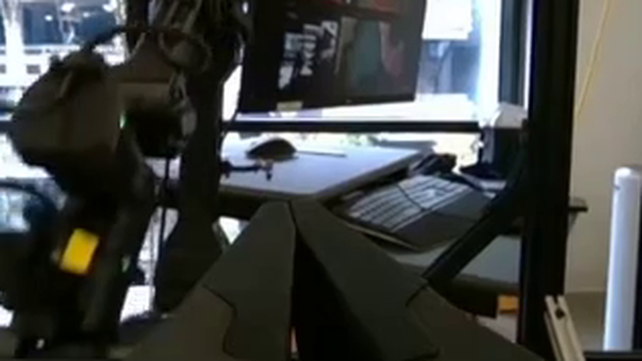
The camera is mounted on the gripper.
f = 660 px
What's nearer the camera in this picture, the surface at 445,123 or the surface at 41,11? the surface at 41,11
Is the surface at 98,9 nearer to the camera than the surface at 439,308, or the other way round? the surface at 439,308
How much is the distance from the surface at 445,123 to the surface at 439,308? ~3.6 m
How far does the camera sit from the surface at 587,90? ~3.4 m
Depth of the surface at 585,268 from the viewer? ~3.4 m
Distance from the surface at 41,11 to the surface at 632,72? ~2.9 m
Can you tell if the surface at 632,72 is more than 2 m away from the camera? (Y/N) Y
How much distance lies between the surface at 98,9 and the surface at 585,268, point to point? ~2.7 m
